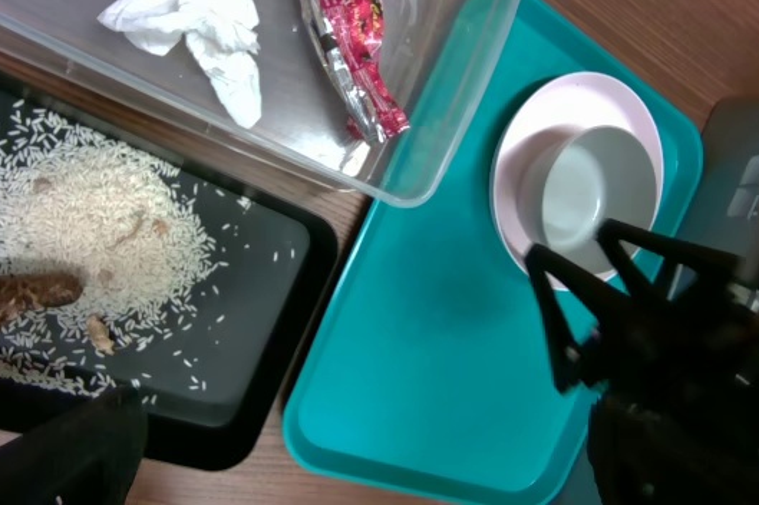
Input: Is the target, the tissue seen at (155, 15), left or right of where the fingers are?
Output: left
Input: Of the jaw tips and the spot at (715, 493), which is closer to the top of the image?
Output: the jaw tips
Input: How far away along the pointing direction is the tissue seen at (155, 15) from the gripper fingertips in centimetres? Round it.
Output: 21 centimeters
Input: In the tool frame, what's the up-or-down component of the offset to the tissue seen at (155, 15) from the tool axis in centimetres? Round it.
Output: up: 8 centimeters
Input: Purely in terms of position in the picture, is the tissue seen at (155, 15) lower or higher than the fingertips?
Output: higher
